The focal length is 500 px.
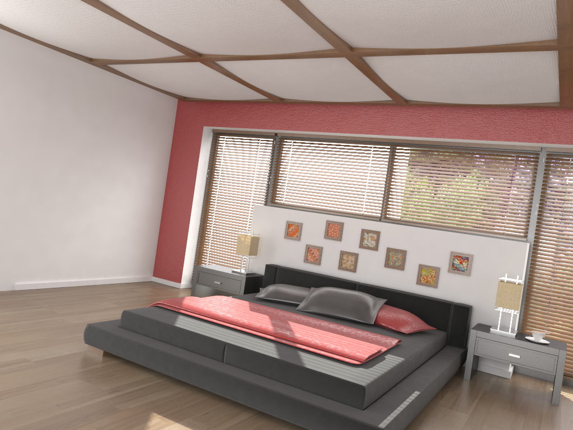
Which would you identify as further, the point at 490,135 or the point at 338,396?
the point at 490,135

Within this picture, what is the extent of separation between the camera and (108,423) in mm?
2457

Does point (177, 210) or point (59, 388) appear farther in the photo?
point (177, 210)

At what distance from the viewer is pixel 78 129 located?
17.6 feet

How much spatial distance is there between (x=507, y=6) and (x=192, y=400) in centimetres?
273

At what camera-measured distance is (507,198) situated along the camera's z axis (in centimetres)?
477

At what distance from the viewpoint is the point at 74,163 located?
537cm

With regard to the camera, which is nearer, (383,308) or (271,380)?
(271,380)

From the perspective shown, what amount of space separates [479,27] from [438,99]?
1.72 meters

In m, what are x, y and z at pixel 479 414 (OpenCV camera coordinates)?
(1.30, 1.34, 3.35)

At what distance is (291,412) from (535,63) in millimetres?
2683

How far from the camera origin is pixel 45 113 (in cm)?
501

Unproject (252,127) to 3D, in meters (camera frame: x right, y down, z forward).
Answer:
(-0.41, -1.05, 5.99)

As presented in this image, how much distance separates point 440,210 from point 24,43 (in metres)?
4.37

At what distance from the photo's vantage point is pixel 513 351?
13.0 ft

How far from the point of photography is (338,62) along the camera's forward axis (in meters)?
3.87

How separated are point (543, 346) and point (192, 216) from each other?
13.8ft

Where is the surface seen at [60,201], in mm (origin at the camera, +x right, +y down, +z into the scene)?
(-2408, -146, 5280)

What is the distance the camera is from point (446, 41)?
10.1 ft

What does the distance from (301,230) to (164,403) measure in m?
2.94

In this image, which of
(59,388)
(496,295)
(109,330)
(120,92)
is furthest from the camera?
(120,92)

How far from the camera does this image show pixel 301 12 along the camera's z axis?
2.98m

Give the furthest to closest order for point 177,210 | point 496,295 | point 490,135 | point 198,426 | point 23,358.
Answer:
point 177,210
point 490,135
point 496,295
point 23,358
point 198,426
